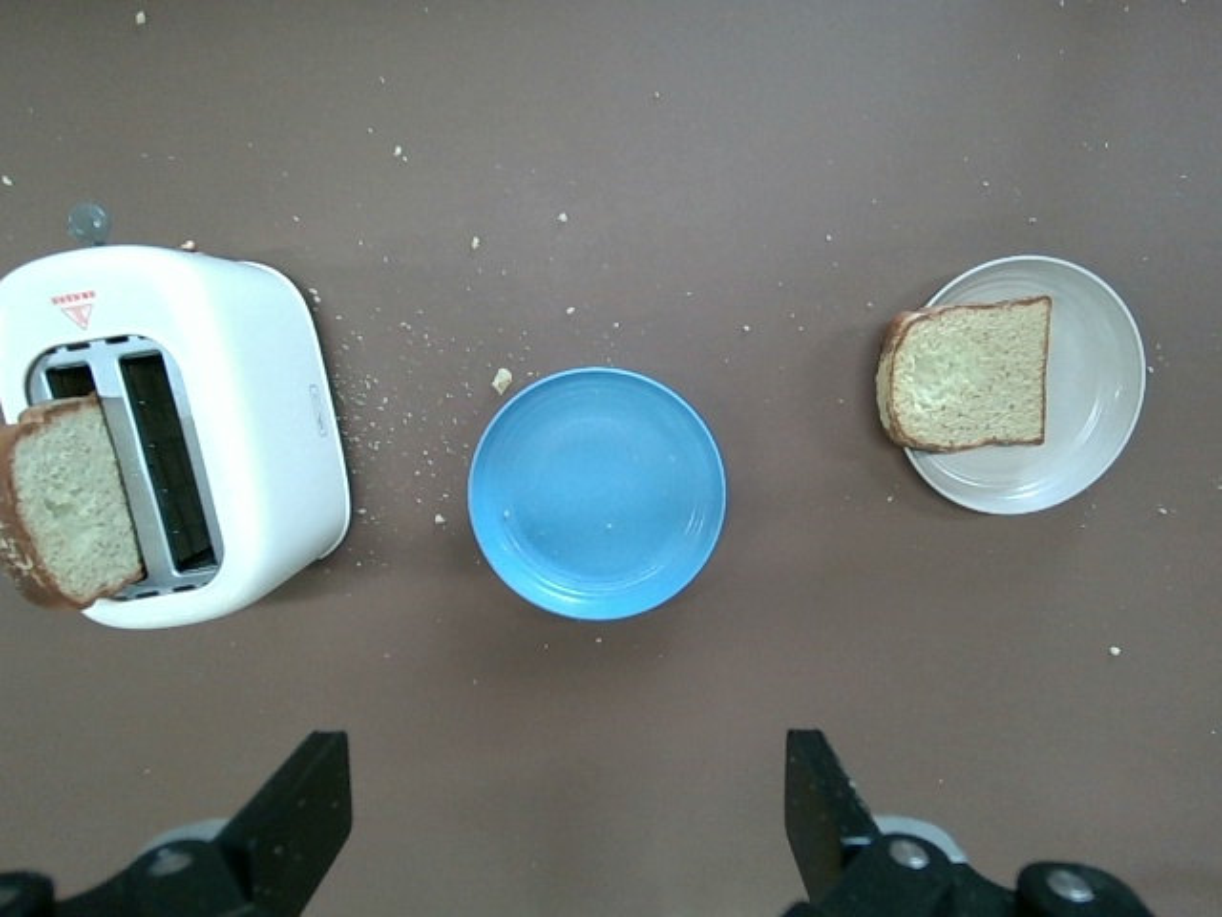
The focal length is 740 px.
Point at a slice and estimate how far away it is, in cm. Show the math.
Position in the image: (961, 381)
Endpoints: (960, 304), (972, 447)
Size in the image = √((972 − 960)² + (447 − 304)²) = 144 px
Actual size ≈ 10.7 cm
Depth = focal length × actual size / size in the image = 740 × 10.7 / 144 = 55.0 cm
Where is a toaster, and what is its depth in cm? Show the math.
Position in the image: (197, 352)
Endpoints: (128, 244), (217, 616)
Size in the image = √((217 − 128)² + (616 − 244)²) = 382 px
Actual size ≈ 21.6 cm
Depth = focal length × actual size / size in the image = 740 × 21.6 / 382 = 41.8 cm
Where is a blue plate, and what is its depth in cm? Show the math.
Position in the image: (596, 488)
Endpoints: (468, 494), (724, 494)
Size in the image = 724 − 468 = 256 px
Actual size ≈ 19.8 cm
Depth = focal length × actual size / size in the image = 740 × 19.8 / 256 = 57.2 cm
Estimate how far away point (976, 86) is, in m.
0.549
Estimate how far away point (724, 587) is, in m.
0.611
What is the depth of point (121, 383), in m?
0.415
